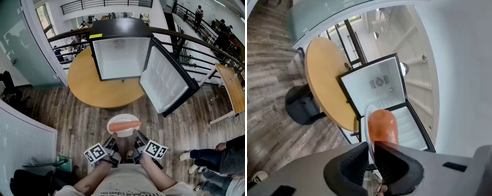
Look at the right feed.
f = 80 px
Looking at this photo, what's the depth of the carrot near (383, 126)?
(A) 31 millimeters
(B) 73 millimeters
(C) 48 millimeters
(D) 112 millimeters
(D) 112 millimeters
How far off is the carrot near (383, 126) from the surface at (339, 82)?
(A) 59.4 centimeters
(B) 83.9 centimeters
(A) 59.4 centimeters
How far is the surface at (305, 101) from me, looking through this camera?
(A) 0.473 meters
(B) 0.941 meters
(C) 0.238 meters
(B) 0.941 meters
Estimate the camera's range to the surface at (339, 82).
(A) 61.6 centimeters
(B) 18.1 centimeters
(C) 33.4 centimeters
(A) 61.6 centimeters
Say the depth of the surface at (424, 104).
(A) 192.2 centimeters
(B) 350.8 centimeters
(B) 350.8 centimeters
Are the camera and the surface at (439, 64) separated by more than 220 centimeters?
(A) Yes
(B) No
(B) No
